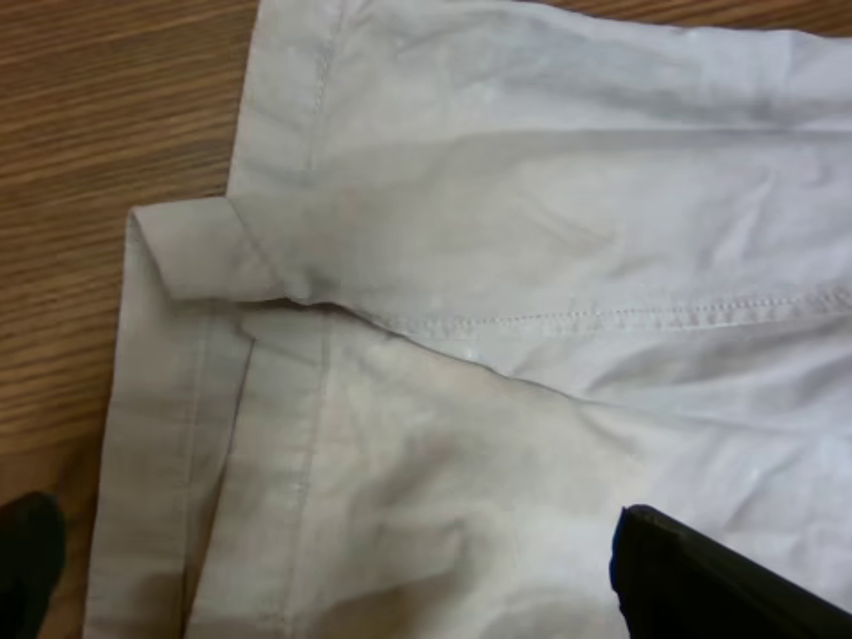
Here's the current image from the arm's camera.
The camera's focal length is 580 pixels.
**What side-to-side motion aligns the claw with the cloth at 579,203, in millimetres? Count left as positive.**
-87

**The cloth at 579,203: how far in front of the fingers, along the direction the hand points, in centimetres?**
14

